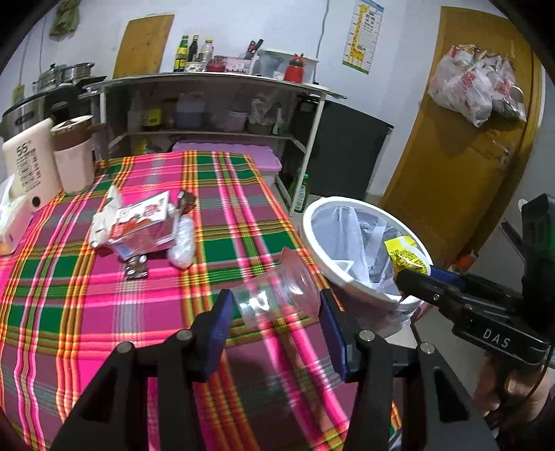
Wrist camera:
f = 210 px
Of the bin at pixel (312, 243) and the red-and-white carton at pixel (142, 222), the lower depth value goes to the red-and-white carton.
The camera is separated from pixel (416, 156) by 121.5 centimetres.
Pixel (404, 339) has a depth from the camera of 73.0 centimetres.
The camera sees pixel (137, 223) at a depth of 18.0 centimetres.
The distance of the red-and-white carton at pixel (142, 222) from the bin at pixel (312, 243) is about 20.2 centimetres.
In the comparison between pixel (225, 260) and pixel (301, 406), the closer to the camera is pixel (301, 406).
The distance from the camera to the wrapper at pixel (406, 255) is 15.0 centimetres.
From the look of it, pixel (341, 409) is 13.0 centimetres from the camera.
